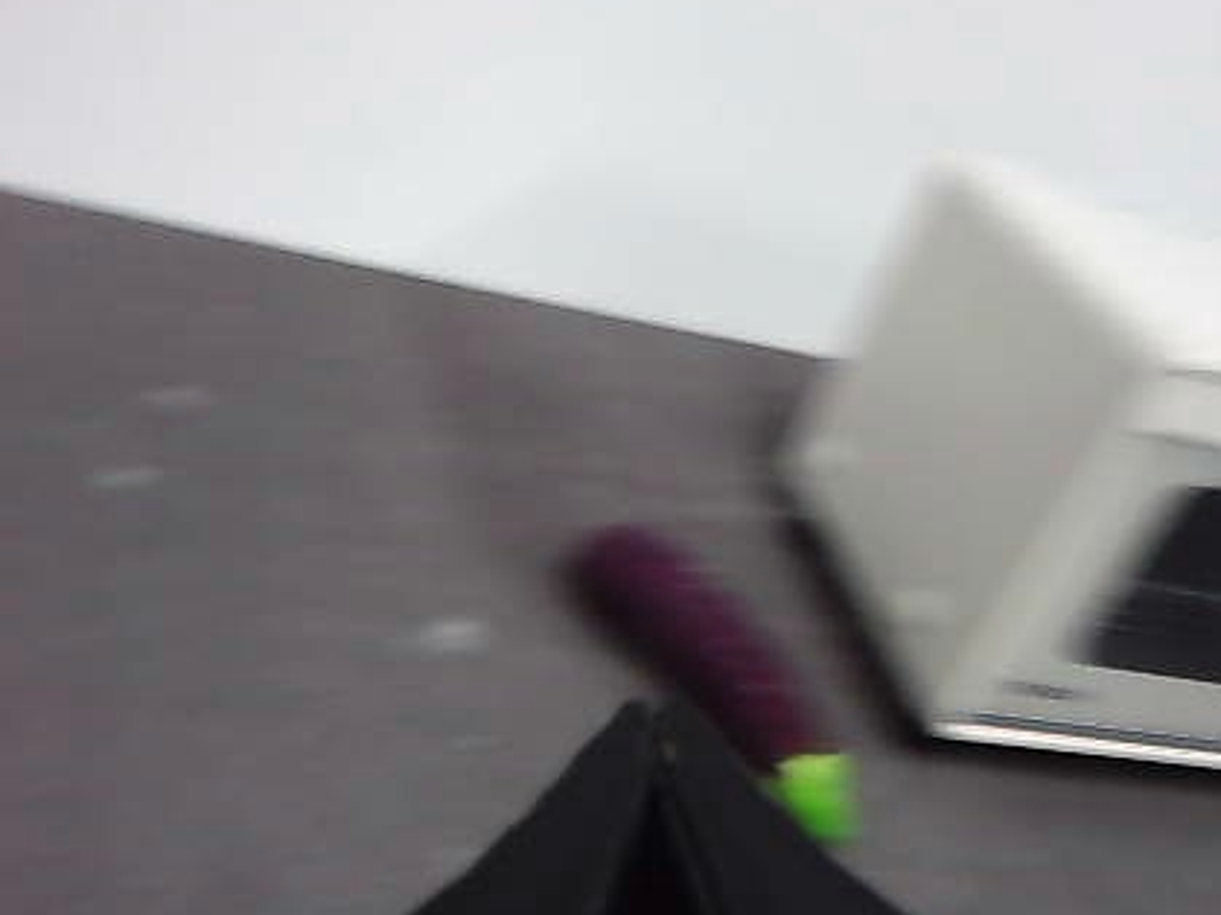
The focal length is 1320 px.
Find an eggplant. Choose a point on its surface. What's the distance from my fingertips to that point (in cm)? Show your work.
Where the fingertips would meet: pixel (661, 794), depth ~ 12.3 cm
Eggplant: pixel (706, 648), depth ~ 51.0 cm
Ahead = object depth - fingertip depth = 51.0 - 12.3 = 38.7 cm
Right of the fingertips ~ 2.0 cm
Down from the fingertips ~ 3.7 cm
Straight-line distance = sqrt(ahead**2 + right**2 + down**2) = sqrt(38.7**2 + 2.0**2 + 3.7**2) = 38.9 cm
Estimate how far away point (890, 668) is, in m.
0.598
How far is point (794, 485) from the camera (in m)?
0.725
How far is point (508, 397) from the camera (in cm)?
69.7
